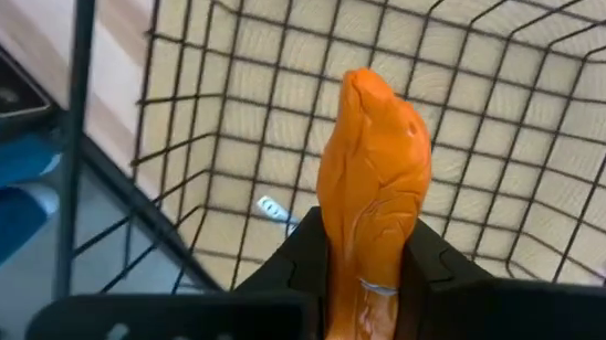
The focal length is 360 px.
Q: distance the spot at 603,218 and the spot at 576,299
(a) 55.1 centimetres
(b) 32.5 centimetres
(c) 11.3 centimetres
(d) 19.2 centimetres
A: (b)
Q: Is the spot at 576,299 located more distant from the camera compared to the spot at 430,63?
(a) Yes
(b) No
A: (b)
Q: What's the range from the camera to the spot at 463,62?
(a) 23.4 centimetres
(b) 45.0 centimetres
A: (a)
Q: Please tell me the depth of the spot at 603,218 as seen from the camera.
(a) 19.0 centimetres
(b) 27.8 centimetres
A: (b)
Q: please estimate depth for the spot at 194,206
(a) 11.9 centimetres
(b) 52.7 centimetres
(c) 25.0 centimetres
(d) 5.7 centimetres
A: (c)
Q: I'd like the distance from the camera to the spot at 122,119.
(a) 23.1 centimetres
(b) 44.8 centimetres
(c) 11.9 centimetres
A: (a)
